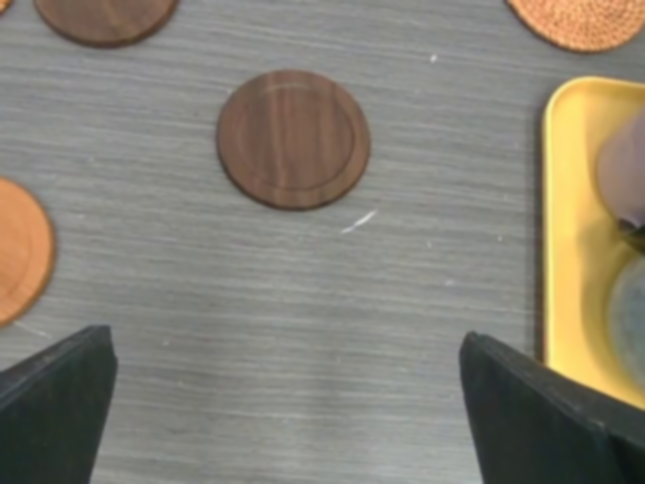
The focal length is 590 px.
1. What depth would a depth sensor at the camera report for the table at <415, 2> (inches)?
About 15.6 in.
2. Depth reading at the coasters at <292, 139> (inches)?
About 13.6 in.
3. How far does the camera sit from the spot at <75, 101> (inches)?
About 13.5 in.
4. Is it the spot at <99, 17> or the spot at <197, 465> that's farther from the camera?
The spot at <99, 17>.
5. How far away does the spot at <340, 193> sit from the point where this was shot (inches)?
About 13.4 in.
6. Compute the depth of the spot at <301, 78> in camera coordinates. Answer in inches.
About 14.2 in.
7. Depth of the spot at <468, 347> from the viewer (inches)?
About 5.7 in.
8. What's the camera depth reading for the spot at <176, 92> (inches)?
About 13.9 in.
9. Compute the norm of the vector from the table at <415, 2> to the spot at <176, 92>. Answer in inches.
About 6.6 in.
